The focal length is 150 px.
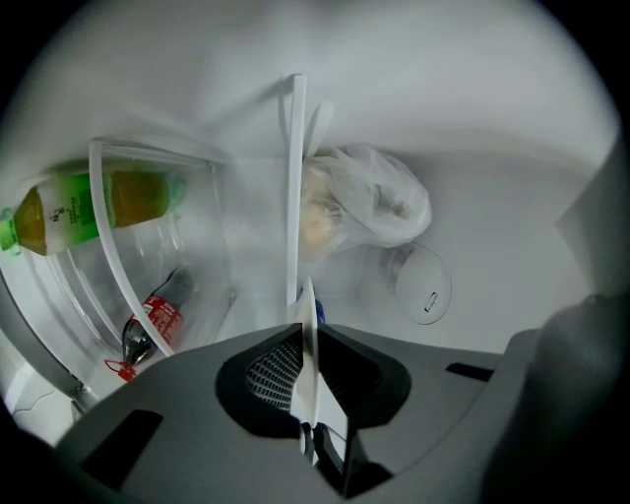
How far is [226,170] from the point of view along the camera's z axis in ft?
0.972

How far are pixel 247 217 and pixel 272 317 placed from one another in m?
0.273

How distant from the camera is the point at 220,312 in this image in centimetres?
36.1

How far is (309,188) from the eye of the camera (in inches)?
9.89

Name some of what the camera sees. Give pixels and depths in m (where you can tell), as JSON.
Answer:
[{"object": "crinkled translucent plastic bag", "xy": [370, 202], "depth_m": 0.188}, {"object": "green bottle", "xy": [79, 207]}, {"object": "cola bottle", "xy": [152, 324]}]

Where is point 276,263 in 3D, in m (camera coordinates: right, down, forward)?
(-0.101, 0.035, 0.401)

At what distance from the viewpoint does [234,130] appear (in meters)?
0.132

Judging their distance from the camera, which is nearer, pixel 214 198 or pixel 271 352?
pixel 271 352

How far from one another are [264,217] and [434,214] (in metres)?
0.344

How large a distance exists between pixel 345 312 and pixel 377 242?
0.258 m

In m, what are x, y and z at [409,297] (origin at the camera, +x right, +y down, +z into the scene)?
(0.171, 0.084, 0.231)

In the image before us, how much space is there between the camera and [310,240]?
28.4 cm

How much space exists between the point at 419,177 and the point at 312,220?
0.642 feet

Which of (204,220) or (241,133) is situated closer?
(241,133)

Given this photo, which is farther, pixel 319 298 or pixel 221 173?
pixel 319 298

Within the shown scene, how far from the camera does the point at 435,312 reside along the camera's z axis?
0.177 m

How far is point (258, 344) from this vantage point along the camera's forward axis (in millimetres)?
72

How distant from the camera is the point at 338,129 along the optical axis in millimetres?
140
